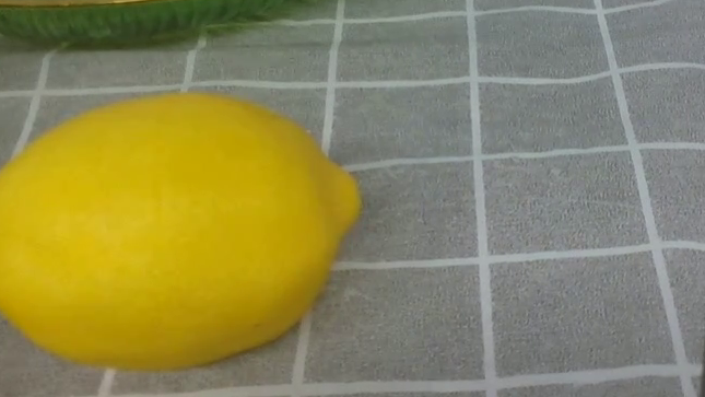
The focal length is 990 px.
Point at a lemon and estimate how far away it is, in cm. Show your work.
Position in the image: (155, 229)
Opposite edges: (162, 95), (162, 369)
Span in the image = 369 − 95 = 274 px
Actual span ≈ 6.4 cm
Distance from the camera = focal length × actual span ÷ span in the image = 990 × 6.4 ÷ 274 = 23.1 cm
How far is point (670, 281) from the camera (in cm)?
26.4
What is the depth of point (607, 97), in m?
0.32
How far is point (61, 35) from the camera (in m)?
0.33
